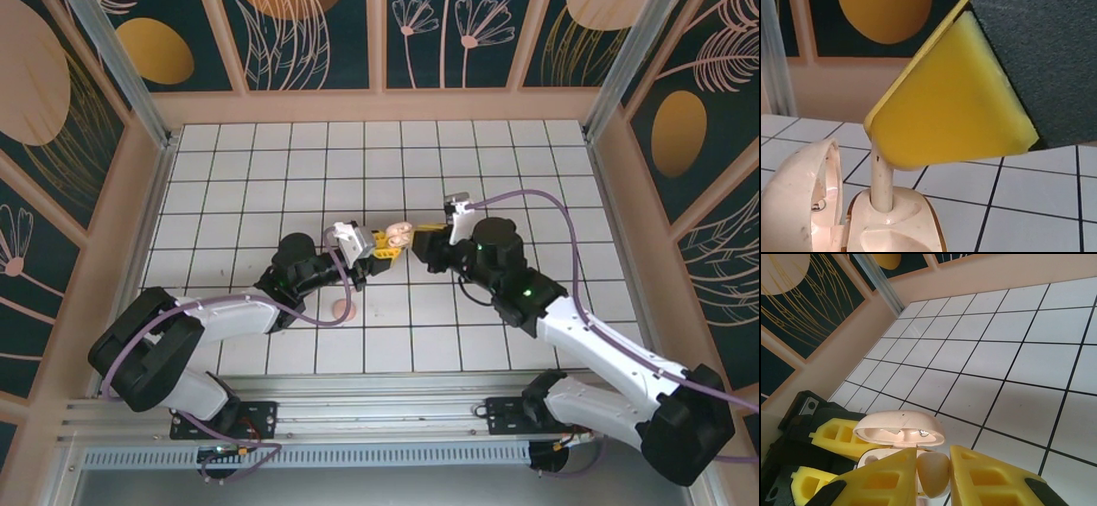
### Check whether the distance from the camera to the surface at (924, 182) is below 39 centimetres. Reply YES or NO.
NO

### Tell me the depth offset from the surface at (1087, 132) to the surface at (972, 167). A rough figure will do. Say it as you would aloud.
forty-six centimetres

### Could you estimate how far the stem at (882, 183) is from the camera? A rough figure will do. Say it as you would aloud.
nine centimetres

